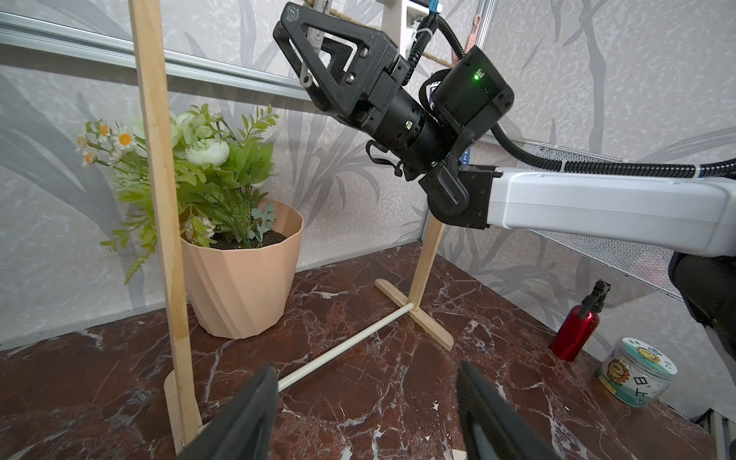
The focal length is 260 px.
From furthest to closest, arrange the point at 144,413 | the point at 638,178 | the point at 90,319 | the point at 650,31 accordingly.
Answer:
the point at 650,31
the point at 90,319
the point at 144,413
the point at 638,178

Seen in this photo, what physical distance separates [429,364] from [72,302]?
2.018 feet

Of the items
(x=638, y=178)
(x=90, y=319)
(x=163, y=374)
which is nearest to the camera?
(x=638, y=178)

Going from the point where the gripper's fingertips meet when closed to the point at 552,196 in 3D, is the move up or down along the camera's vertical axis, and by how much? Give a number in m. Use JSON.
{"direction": "up", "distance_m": 0.079}

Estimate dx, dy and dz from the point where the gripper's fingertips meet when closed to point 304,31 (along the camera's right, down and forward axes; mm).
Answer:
(-48, -191, 101)

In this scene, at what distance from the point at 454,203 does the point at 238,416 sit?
248mm

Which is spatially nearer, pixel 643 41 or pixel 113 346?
pixel 113 346

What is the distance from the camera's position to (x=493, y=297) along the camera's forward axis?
704 mm

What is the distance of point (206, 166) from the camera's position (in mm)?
295

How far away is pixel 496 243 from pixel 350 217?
452mm

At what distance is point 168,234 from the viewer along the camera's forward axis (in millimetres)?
191

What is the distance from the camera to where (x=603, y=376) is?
1.669ft

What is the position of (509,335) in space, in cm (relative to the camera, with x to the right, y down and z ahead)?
(32.4, 22.7, 58.3)

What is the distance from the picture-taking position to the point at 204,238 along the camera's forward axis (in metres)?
0.359

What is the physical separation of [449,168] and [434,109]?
62 millimetres

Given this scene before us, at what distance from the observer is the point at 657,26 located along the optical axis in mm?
498

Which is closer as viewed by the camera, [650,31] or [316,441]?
[316,441]

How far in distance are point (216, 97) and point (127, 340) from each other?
395 millimetres

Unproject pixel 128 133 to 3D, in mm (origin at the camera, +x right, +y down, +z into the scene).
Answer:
(-240, -90, 260)

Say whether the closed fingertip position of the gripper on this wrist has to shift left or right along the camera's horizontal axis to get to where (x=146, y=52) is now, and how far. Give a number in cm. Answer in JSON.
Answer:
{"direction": "left", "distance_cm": 12.7}

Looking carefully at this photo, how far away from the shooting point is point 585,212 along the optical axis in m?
0.240

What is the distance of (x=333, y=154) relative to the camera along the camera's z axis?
62.6cm

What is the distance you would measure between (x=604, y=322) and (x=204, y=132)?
884 millimetres

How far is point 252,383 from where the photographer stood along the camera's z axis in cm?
8.1

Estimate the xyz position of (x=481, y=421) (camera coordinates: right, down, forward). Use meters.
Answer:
(0.033, 0.052, 0.074)

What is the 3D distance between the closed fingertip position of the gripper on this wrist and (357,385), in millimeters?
371

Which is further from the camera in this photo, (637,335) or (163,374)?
(637,335)
